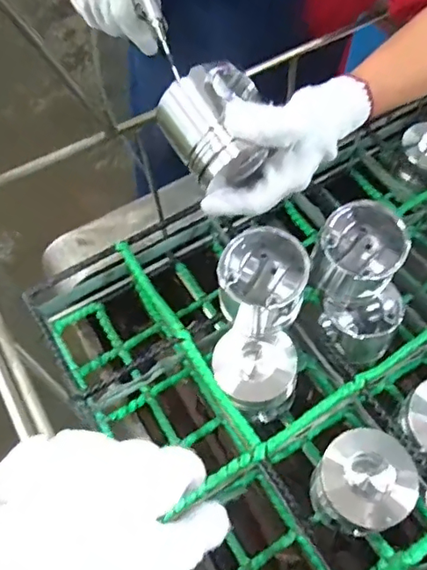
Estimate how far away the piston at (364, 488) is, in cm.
53.7
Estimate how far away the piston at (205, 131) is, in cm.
48.4
